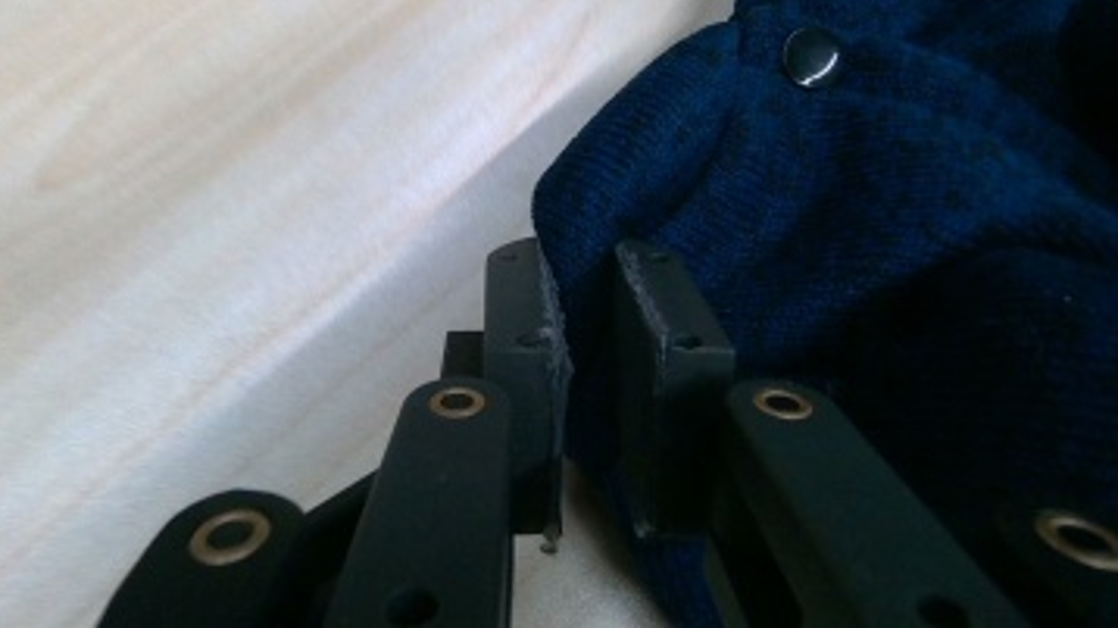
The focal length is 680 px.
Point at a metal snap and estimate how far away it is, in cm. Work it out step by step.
Location: (810, 54)
Edges: (782, 56), (841, 56)
Span in pixels = 841 - 782 = 59 px
Actual span ~ 1.1 cm
Depth = focal length * actual span / span in pixels = 680 * 1.1 / 59 = 12.7 cm
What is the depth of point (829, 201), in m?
0.111
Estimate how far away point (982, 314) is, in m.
0.089
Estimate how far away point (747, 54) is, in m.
0.121
